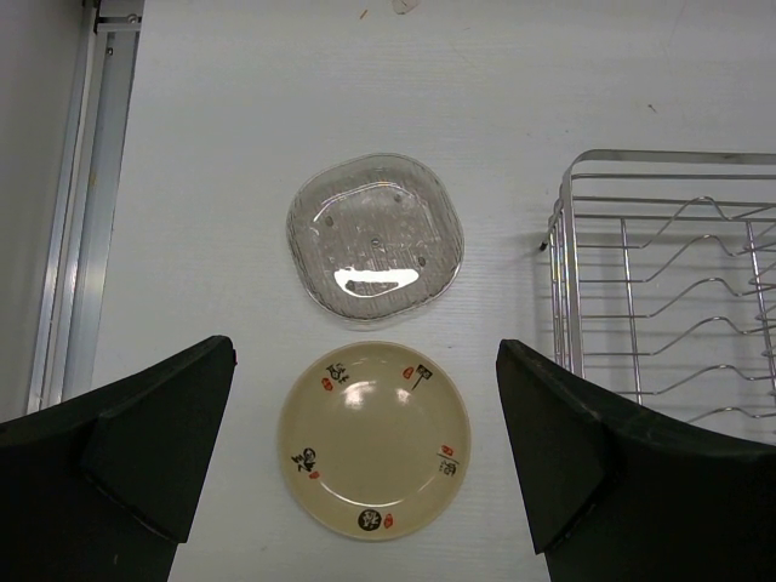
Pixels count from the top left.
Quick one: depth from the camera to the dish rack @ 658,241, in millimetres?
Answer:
425 mm
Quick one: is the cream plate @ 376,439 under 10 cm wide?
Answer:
No
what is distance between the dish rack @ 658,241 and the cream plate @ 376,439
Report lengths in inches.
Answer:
12.0 in
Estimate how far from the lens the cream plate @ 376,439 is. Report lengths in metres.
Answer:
0.384 m
